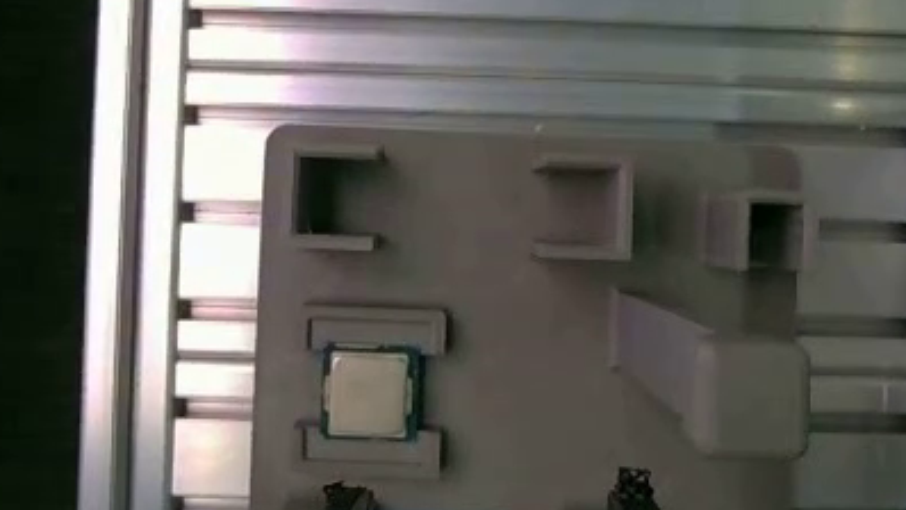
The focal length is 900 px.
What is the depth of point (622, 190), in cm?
32.7
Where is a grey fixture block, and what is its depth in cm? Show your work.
Position in the image: (736, 390)
Opposite edges: (689, 437), (719, 337)
Size in the image = √((719 − 689)² + (437 − 337)²) = 104 px
Physical size ≈ 2.7 cm
Distance from the camera = focal length × physical size / size in the image = 900 × 2.7 / 104 = 23.4 cm
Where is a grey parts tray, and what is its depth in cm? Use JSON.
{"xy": [554, 276], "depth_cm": 36.3}
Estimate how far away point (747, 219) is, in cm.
32.6
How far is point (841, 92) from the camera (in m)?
0.376
